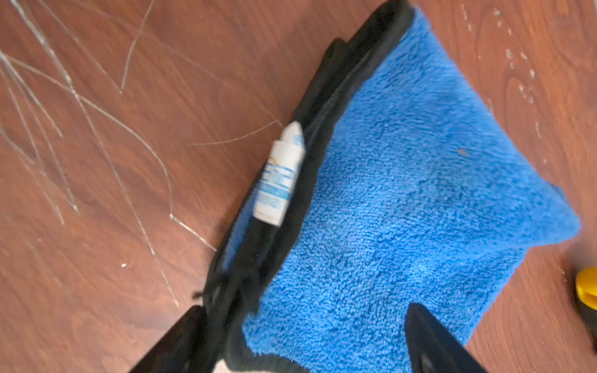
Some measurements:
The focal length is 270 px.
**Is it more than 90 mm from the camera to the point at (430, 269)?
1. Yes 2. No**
1

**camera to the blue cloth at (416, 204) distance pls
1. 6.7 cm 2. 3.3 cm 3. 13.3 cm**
3

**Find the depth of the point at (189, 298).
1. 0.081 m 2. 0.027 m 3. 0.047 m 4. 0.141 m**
4

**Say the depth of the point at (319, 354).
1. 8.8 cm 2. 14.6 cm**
2

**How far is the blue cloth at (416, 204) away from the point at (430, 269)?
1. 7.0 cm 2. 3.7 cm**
2

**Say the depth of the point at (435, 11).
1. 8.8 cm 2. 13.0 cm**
2

